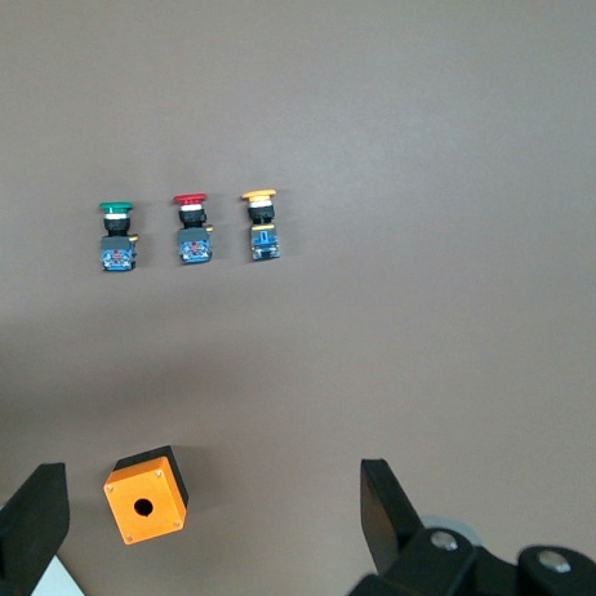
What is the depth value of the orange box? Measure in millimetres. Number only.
568
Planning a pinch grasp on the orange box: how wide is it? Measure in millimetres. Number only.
85
